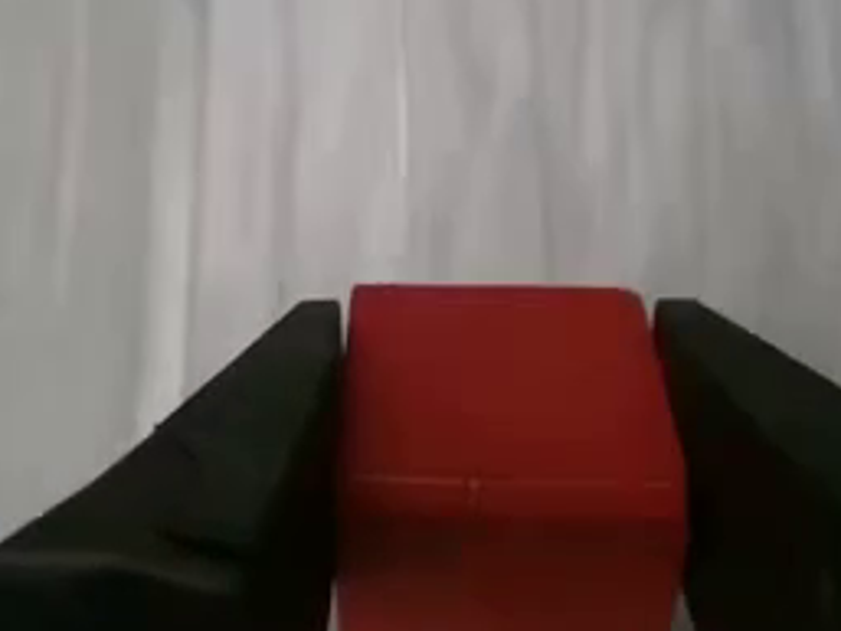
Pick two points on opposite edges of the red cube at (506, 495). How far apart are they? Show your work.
Physical size ≈ 2.8 cm
Endpoints: (341, 495), (685, 495)
Size in pixels = 685 - 341 = 344 px
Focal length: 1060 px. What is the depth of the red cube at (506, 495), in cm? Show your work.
Depth = focal length · physical size / size in pixels = 1060 · 2.8 / 344 = 8.6 cm
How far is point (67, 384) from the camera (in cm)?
12.8
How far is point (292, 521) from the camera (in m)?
0.074
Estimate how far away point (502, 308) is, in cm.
10.4
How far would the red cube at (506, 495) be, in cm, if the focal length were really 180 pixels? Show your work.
Depth = focal length · physical size / size in pixels = 180 · 2.8 / 344 = 1.5 cm
